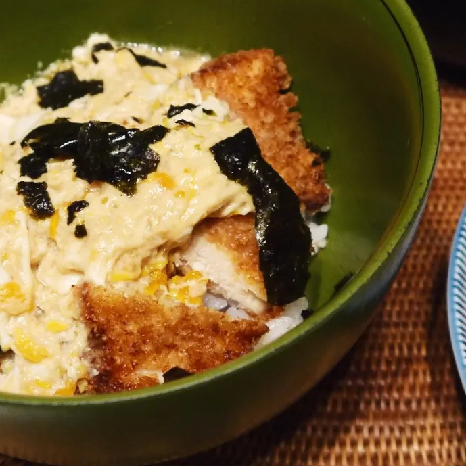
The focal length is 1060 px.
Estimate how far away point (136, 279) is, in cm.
28.8
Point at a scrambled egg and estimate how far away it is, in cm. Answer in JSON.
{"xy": [46, 259], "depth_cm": 29.2}
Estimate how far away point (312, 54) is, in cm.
33.1
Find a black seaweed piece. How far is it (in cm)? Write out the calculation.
Location: (270, 218)
Edges: (238, 132), (300, 296)
Apparent span = √((300 - 238)² + (296 - 132)²) = 175 px
Physical span ≈ 4.9 cm
Depth = focal length · physical span / apparent span = 1060 · 4.9 / 175 = 29.7 cm
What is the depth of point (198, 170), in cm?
29.2
